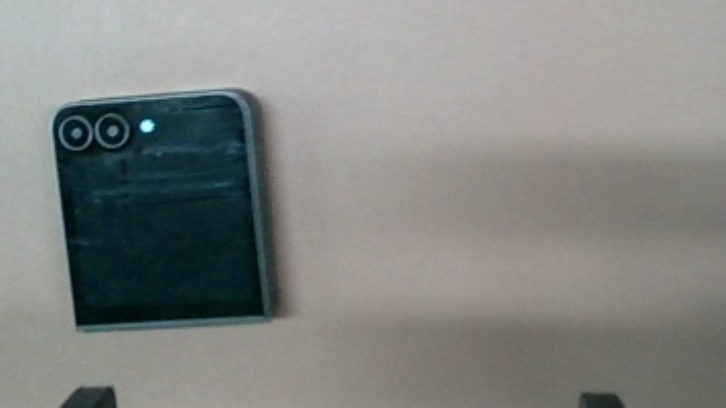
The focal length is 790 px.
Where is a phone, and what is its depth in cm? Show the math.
Location: (165, 169)
Edges: (155, 96), (173, 325)
Apparent size = sqrt((173 - 155)^2 + (325 - 96)^2) = 230 px
True size ≈ 8.4 cm
Distance = focal length * true size / apparent size = 790 * 8.4 / 230 = 28.9 cm
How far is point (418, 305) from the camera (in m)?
0.29
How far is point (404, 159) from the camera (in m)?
0.29
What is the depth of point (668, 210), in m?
0.28
